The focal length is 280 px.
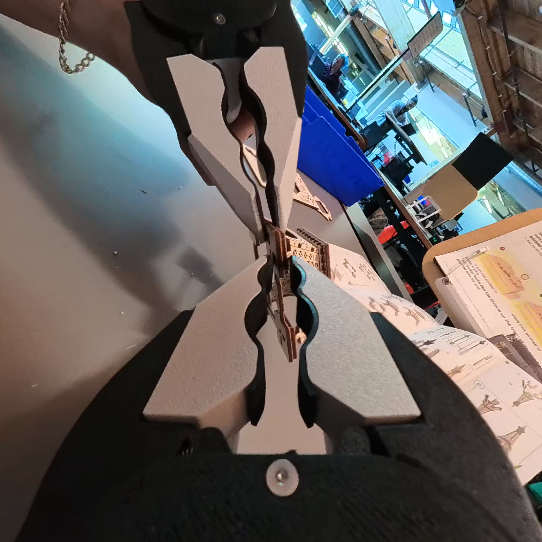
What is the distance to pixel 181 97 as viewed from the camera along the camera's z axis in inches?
5.86

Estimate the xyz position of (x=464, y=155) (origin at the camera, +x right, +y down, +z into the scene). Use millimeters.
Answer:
(1247, -740, 1792)

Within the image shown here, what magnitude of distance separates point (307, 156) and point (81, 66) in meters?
0.396

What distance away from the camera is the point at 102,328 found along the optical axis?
0.145m

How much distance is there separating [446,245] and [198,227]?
410mm

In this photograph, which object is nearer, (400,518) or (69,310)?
(400,518)

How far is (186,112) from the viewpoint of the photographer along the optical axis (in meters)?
0.148

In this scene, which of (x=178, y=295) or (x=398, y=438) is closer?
(x=398, y=438)

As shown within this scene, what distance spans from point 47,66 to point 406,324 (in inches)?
17.46

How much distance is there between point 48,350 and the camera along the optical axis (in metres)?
0.125

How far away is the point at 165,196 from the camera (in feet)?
0.791

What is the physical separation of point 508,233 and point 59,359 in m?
0.564

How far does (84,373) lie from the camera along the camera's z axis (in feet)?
0.422

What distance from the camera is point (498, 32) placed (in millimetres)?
4838

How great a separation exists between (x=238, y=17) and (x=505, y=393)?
39.9 cm

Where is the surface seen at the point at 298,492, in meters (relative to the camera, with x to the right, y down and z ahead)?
(0.005, 0.038, 0.046)

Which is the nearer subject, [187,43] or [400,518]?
[400,518]

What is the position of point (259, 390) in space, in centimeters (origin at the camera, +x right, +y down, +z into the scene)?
(-0.3, 3.2, 7.4)

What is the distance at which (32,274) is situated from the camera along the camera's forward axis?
0.138 m

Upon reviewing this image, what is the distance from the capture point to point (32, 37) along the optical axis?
24.2cm

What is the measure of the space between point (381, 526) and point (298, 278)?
0.275 ft

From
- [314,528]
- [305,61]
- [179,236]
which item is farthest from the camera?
[179,236]

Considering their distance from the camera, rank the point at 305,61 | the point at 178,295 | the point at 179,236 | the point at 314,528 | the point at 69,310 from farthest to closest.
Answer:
1. the point at 179,236
2. the point at 178,295
3. the point at 305,61
4. the point at 69,310
5. the point at 314,528
